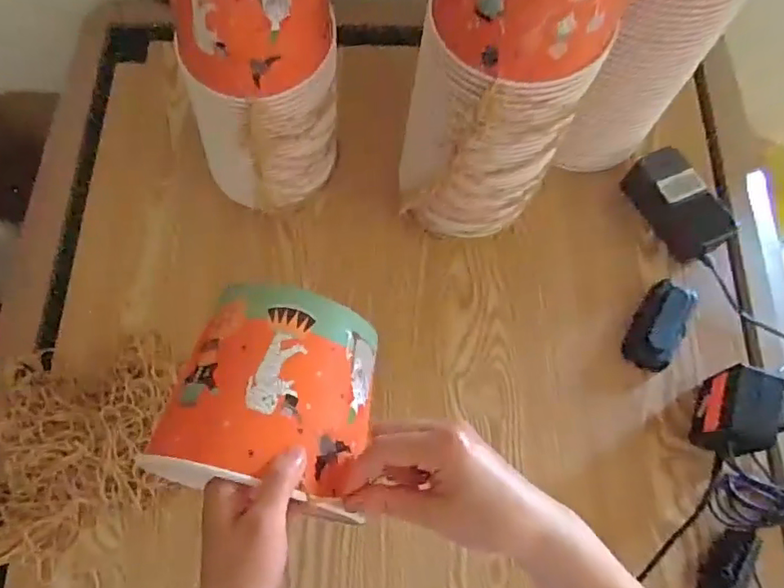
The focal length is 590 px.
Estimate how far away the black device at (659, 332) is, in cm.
66.1
